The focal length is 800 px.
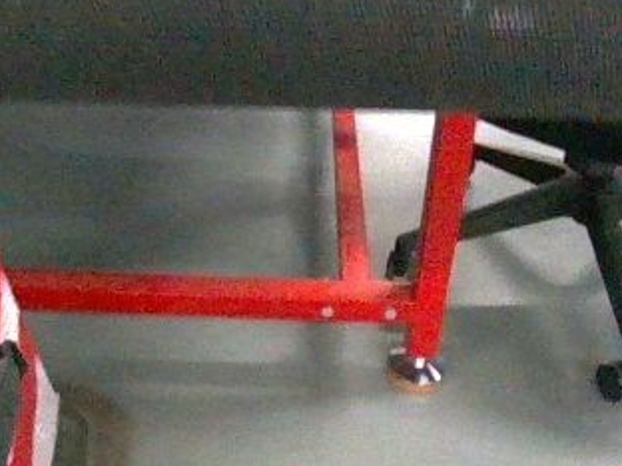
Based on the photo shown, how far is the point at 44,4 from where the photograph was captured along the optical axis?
188 mm

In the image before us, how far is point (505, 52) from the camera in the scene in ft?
0.662

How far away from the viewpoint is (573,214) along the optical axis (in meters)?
1.281

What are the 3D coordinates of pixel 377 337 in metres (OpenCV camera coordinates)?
(0.098, 0.156, 1.220)

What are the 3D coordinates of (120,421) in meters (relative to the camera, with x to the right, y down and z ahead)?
(-0.245, 0.241, 1.027)

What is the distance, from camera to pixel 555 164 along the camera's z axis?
4.531 feet

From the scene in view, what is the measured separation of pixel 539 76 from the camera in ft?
0.679

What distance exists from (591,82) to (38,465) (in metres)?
0.769

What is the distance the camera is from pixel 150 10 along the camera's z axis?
0.189m

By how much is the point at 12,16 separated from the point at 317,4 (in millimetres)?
75

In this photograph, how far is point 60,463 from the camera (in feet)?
3.063

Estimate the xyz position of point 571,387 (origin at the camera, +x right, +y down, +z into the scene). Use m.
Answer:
(0.361, 0.215, 1.155)

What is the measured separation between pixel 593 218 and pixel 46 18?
1168 millimetres

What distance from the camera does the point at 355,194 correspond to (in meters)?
1.284

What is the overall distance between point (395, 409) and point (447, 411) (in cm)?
7.0

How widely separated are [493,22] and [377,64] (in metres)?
0.030

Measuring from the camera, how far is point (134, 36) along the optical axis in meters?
0.193
